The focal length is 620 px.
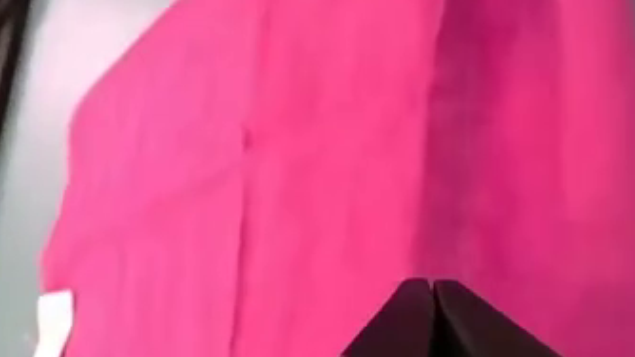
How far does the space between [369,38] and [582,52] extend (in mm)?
85

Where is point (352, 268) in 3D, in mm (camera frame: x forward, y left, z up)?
(195, -12, -29)

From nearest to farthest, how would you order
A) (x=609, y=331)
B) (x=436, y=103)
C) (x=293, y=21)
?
(x=609, y=331) → (x=436, y=103) → (x=293, y=21)

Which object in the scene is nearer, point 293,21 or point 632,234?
point 632,234

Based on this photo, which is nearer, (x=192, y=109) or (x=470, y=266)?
(x=470, y=266)

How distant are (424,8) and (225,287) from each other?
133 mm

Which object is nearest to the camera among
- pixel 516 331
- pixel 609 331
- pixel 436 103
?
pixel 516 331

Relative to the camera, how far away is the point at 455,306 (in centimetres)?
9.1

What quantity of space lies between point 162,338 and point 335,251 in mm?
117

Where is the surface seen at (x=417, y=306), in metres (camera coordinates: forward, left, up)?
(0.092, -0.015, -0.019)

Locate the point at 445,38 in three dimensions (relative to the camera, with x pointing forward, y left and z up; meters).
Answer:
(0.186, -0.039, 0.042)

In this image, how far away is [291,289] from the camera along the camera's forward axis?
0.715 feet

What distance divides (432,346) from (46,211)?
46.1cm

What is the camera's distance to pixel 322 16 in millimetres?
250

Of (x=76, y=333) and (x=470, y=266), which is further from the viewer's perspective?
(x=76, y=333)

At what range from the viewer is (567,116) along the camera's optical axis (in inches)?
5.89

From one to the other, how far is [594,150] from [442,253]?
4.8cm

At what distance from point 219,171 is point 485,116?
143 millimetres

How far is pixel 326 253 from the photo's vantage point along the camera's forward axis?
20.9 cm

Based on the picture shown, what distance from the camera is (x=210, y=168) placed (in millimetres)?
287

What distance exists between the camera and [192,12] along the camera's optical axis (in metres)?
0.349

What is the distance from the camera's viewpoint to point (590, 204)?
13.8cm

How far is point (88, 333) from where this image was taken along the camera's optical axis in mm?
342
